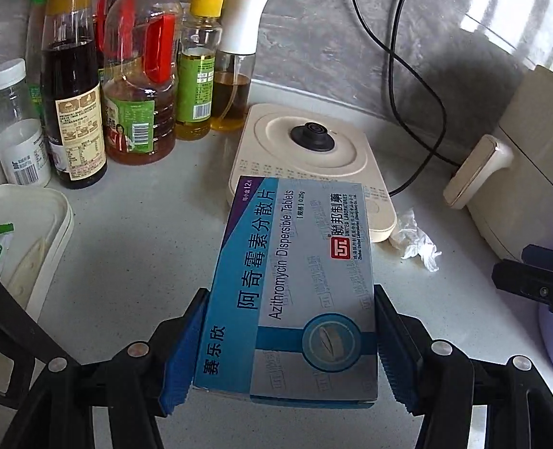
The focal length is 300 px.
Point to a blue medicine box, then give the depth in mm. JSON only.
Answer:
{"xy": [296, 289], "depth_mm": 109}

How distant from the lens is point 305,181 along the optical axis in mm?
141

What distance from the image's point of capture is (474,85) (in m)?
0.353

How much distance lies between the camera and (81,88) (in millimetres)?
189

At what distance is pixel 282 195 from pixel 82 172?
0.221 meters

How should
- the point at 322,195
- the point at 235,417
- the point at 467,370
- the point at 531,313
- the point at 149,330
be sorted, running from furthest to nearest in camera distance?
1. the point at 531,313
2. the point at 149,330
3. the point at 235,417
4. the point at 322,195
5. the point at 467,370

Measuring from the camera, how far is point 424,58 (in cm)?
34.2

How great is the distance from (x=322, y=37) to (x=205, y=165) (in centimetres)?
23.8

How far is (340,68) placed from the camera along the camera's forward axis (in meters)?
0.374

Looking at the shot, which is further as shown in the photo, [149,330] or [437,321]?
[437,321]

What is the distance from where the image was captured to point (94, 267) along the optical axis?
202 millimetres

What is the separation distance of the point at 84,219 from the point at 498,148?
44.3 cm

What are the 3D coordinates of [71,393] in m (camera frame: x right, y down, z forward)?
(-0.055, 0.045, 0.055)

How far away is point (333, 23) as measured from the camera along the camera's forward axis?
12.85 inches

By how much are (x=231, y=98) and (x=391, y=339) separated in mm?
340

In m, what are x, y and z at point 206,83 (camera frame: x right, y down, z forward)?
(-0.080, -0.158, 0.299)

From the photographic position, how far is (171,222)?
0.828 feet

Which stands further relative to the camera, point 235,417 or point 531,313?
point 531,313
